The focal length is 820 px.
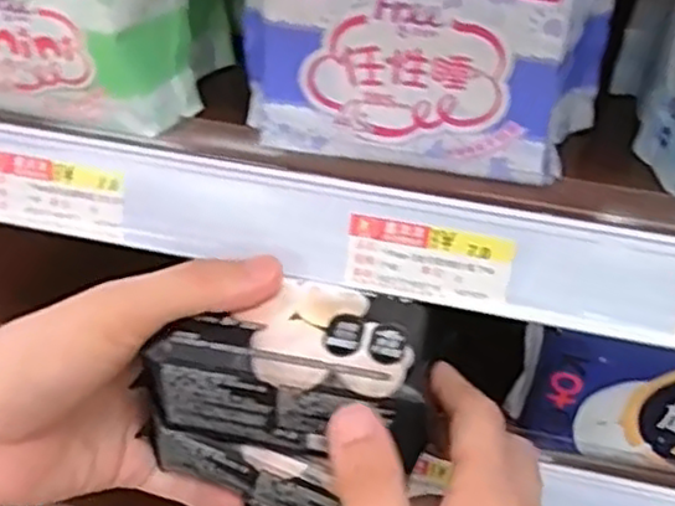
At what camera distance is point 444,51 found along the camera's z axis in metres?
0.30

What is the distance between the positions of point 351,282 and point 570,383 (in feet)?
0.39

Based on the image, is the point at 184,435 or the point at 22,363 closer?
the point at 22,363

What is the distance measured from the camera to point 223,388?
1.002 feet

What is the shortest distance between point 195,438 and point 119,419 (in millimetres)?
38

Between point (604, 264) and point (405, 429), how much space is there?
0.322ft

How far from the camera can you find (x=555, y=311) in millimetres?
314

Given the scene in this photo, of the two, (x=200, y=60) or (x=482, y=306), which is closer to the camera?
(x=482, y=306)

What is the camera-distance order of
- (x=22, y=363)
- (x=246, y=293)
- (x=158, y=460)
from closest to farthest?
(x=22, y=363)
(x=246, y=293)
(x=158, y=460)

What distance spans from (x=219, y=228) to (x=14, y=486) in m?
0.12

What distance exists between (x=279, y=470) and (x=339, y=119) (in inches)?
5.56

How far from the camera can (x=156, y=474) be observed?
35.7 cm

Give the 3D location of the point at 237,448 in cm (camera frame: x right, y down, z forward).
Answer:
(-4.0, 7.9, 32.7)

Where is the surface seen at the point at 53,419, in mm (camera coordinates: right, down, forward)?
(-102, 60, 296)

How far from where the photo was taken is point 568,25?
28.4 cm

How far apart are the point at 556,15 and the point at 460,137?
0.187ft

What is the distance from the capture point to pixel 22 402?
11.20 inches

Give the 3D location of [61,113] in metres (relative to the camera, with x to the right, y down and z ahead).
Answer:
(-0.113, -0.057, 0.341)

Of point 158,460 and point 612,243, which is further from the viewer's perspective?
point 158,460

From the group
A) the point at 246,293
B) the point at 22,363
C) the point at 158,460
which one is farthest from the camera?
the point at 158,460

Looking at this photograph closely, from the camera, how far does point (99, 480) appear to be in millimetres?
338

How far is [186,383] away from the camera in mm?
306

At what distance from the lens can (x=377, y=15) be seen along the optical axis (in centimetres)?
29.4
